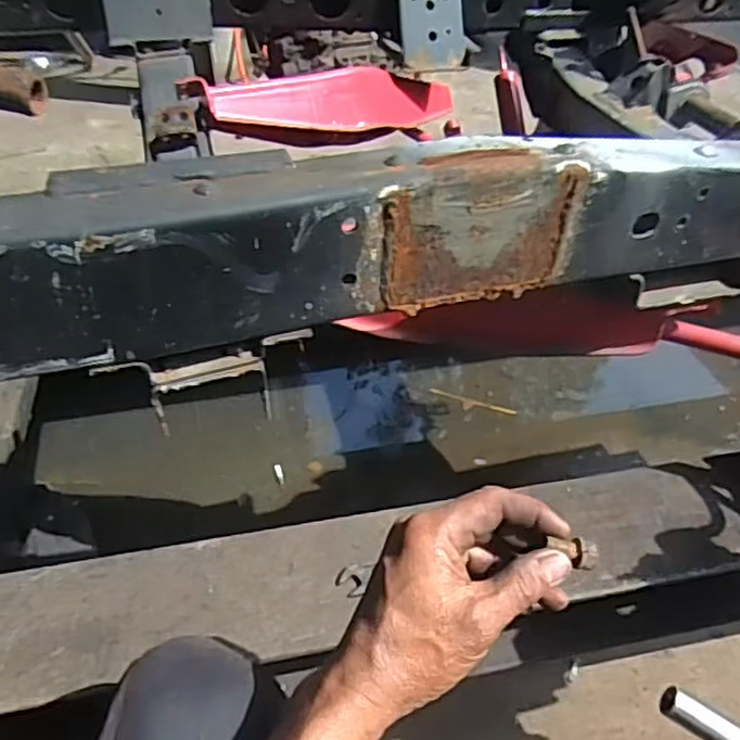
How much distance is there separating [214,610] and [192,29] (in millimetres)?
806

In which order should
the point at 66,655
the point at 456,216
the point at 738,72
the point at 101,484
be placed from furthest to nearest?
1. the point at 738,72
2. the point at 101,484
3. the point at 66,655
4. the point at 456,216

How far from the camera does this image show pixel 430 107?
3.728 ft

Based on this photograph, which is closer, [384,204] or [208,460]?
[384,204]

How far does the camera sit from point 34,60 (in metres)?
2.230

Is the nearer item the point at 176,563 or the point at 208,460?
the point at 176,563

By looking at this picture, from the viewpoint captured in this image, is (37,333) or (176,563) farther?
(176,563)

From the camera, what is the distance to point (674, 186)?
1.660 feet

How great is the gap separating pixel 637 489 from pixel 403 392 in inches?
26.59

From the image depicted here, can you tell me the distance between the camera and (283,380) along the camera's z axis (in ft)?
4.488

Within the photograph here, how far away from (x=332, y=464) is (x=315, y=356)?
0.280 m

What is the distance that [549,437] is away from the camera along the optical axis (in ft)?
4.036

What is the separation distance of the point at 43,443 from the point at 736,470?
1129 mm

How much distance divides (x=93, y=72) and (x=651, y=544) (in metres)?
2.335

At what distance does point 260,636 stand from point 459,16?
0.930 metres

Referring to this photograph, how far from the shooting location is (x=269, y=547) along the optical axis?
0.657 metres

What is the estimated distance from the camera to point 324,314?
465 mm

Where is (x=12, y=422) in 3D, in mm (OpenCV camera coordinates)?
(-432, 64, 825)

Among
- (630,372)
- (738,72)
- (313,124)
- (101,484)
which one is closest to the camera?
(313,124)

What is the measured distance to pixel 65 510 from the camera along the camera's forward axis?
1.124 meters

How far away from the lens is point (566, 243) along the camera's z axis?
504 mm

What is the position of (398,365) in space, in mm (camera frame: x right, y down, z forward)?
(59, -10, 1405)

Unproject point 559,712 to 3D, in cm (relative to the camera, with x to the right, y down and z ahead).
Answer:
(25.0, 45.2, 90.0)
